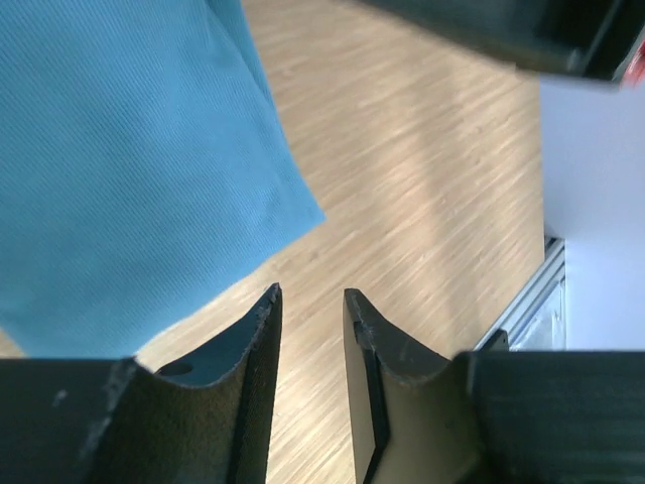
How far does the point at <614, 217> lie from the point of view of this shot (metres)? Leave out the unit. 0.551
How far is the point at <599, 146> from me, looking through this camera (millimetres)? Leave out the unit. 513
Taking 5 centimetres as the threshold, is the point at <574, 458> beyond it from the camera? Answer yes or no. no
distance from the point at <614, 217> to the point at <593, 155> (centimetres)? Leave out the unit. 9.8
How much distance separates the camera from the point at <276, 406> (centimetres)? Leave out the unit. 29.7
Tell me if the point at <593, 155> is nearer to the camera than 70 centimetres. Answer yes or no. yes
